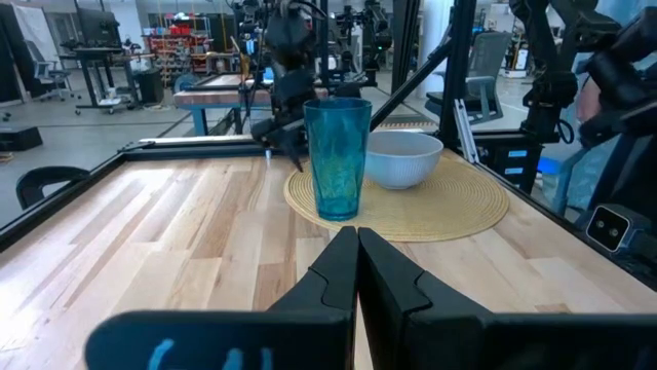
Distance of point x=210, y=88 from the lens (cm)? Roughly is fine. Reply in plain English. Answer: Relative to the camera, point x=210, y=88 sits at a depth of 172 cm.
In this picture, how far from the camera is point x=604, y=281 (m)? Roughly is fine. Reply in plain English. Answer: The estimated depth of point x=604, y=281 from the camera is 0.35 m.
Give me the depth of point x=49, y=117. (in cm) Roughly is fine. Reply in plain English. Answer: Point x=49, y=117 is at a depth of 408 cm.
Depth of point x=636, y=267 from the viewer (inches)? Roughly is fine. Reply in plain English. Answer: From the lens, point x=636, y=267 is about 14 in away.
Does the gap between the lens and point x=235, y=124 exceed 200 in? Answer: no
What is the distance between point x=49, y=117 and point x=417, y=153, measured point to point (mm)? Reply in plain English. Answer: The distance separating point x=49, y=117 and point x=417, y=153 is roughly 5094 mm.
